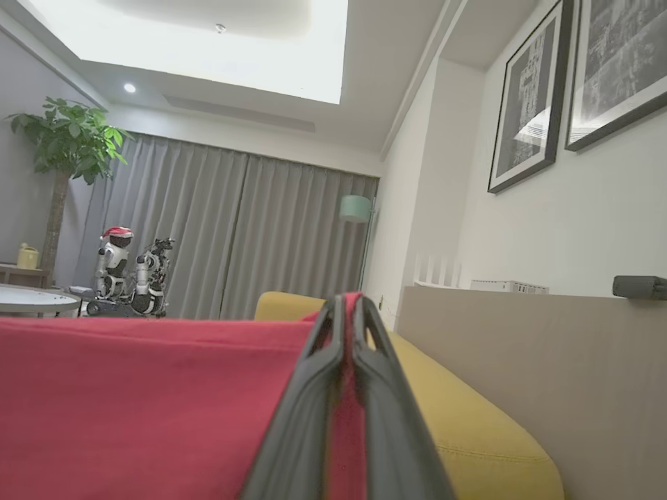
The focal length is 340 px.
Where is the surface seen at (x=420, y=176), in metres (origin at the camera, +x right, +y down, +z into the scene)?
(0.472, -0.392, 1.868)

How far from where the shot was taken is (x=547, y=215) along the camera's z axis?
3.638 feet

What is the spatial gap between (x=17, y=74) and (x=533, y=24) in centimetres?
350.9

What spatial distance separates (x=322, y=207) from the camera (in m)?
3.791

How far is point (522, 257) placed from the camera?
1.204 m

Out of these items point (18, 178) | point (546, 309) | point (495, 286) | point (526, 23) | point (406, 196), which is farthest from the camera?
point (18, 178)

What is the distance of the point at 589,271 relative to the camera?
34.38 inches

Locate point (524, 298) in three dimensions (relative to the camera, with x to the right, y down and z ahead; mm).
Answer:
(401, 101, 699)

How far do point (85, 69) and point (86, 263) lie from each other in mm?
1858

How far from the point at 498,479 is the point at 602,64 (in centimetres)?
109.4

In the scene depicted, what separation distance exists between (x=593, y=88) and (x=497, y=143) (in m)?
0.590

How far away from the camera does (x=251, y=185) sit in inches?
149.33

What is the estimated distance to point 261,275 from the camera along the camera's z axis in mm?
3671

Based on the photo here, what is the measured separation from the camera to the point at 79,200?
3.552 metres

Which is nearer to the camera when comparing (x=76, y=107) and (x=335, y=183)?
(x=76, y=107)

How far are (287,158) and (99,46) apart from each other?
178.0cm

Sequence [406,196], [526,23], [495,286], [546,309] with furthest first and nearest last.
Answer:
[406,196], [526,23], [495,286], [546,309]

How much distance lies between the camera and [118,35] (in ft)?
8.824

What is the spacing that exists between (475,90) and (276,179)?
2.349 meters

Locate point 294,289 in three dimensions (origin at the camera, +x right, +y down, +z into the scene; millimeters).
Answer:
(-408, 424, 3664)

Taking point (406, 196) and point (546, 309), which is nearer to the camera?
point (546, 309)

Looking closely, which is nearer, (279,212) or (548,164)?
(548,164)

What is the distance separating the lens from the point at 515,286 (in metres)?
0.937
